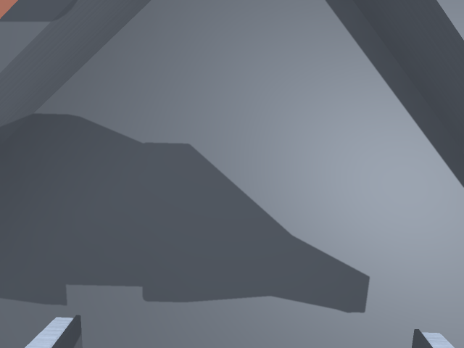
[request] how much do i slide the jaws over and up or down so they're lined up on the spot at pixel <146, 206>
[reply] 3.5 cm left and 3.7 cm up
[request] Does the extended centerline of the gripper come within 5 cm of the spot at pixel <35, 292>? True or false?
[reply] False
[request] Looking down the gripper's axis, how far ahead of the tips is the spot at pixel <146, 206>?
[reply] Roughly 2.2 cm
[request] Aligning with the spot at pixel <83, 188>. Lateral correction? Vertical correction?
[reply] 5.6 cm left and 4.4 cm up
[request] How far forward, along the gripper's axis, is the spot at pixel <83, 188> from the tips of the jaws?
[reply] Roughly 2.2 cm
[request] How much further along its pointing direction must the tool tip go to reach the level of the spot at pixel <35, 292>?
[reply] Roughly 2.2 cm
